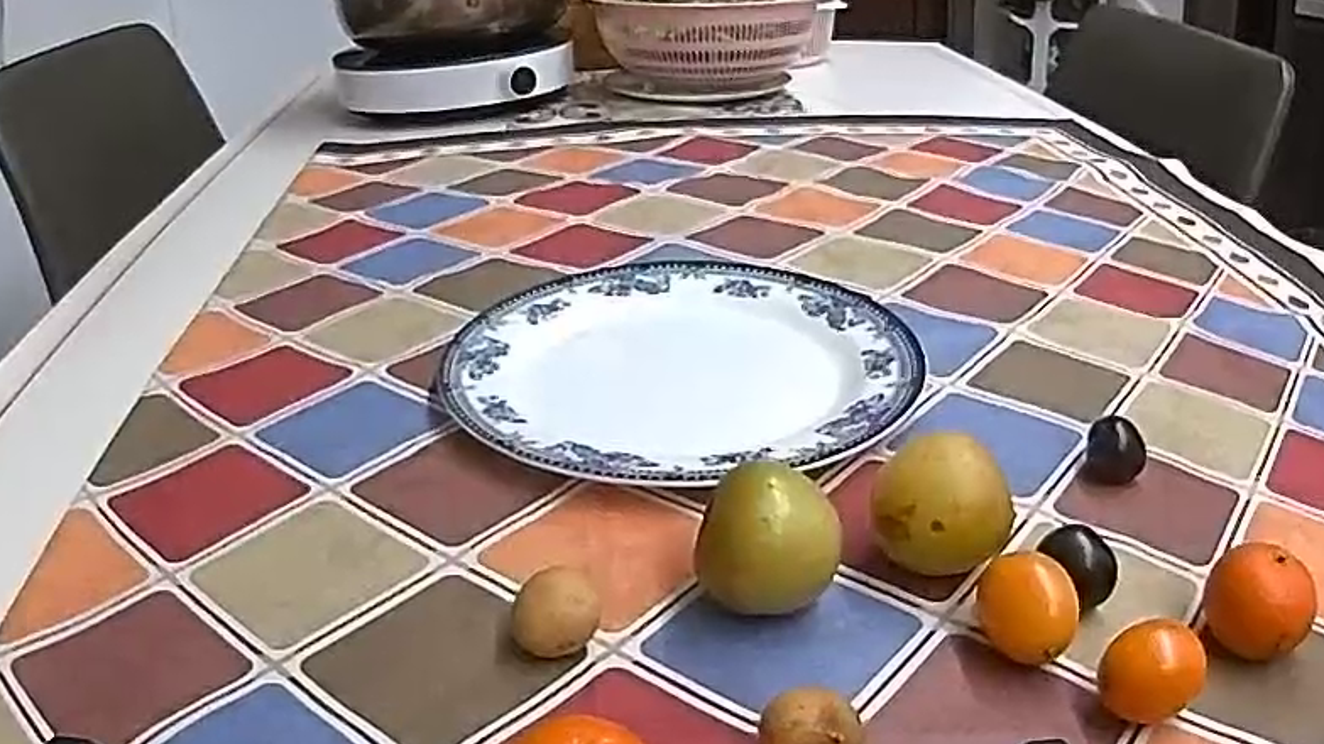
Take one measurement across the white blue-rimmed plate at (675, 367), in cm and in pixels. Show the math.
Real size ≈ 21.6 cm
Edges: (440, 372), (925, 372)
Apparent size = 925 - 440 = 485 px
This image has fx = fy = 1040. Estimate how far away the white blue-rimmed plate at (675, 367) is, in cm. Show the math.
Distance from the camera = focal length × real size / apparent size = 1040 × 21.6 / 485 = 46.3 cm
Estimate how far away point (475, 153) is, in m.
0.85
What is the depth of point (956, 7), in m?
2.27
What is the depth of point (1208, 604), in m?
0.29
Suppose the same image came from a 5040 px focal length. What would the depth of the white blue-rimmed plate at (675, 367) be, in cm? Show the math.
Distance from the camera = focal length × real size / apparent size = 5040 × 21.6 / 485 = 224.5 cm
